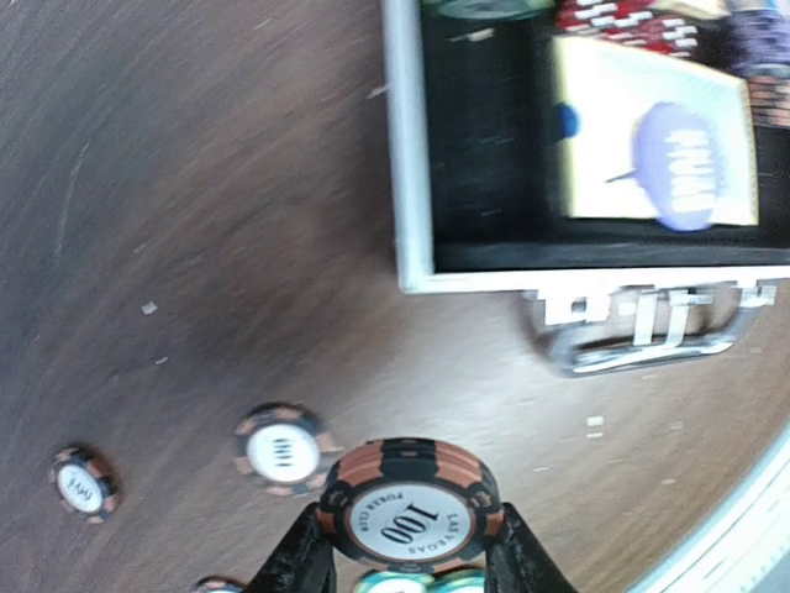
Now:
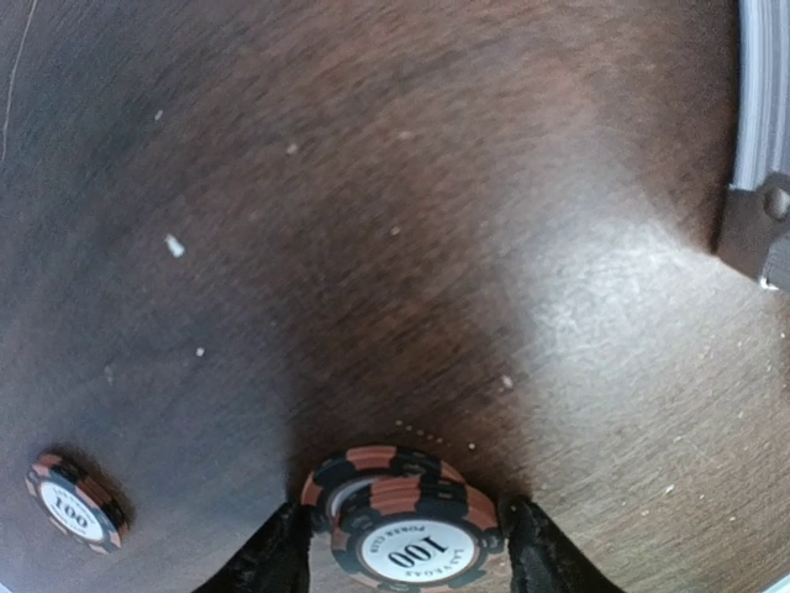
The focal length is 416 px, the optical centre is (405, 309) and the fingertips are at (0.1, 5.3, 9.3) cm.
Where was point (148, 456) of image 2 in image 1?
[132, 434]
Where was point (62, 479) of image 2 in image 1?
[78, 461]
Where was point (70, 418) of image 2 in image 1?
[87, 415]
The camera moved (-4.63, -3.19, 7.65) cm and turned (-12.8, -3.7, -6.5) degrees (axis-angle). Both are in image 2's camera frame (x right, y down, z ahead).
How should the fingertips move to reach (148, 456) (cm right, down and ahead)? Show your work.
Same point in image 1: (132, 434)
Lens distortion: large, but it mostly cancels out here
Without the rotation = (132, 434) rotated by (12.8, 3.7, 6.5) degrees = (170, 307)
Shift in y = 307 - 456 = -149 px
Pixels from centre = 307 - 309 = -2 px
Depth = (focal length × move down - pixels from centre × move ahead) / shift = (416 × (-3.19) - (-2) × 7.65) / (-149) = (-1327.04 - (-15.3)) / (-149) = -1311.74 / (-149) = 8.8 cm
Right of the camera ≈ -6.6 cm
Down from the camera ≈ 3.8 cm
Offset = (right, down, depth) - fingertips = (-6.6, 3.8, 8.8) - (0.1, 5.3, 9.3) = (-6.7, -1.5, -0.5) cm
If I closed now, would that point be between the fingertips? no
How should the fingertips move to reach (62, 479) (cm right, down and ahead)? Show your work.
Same point in image 1: (78, 461)
Lens distortion: large, but it mostly cancels out here
Without the rotation = (78, 461) rotated by (12.8, 3.7, 6.5) degrees = (123, 325)
Shift in y = 325 - 479 = -154 px
Pixels from centre = 325 - 309 = 16 px
Depth = (focal length × move down - pixels from centre × move ahead) / shift = (416 × (-3.19) - 16 × 7.65) / (-154) = (-1327.04 - 122.4) / (-154) = -1449.44 / (-154) = 9.4 cm
Right of the camera ≈ -11.0 cm
Down from the camera ≈ 5.5 cm
Offset = (right, down, depth) - fingertips = (-11.0, 5.5, 9.4) - (0.1, 5.3, 9.3) = (-11.1, 0.2, 0.1) cm
If I closed now, would that point be between the fingertips? no
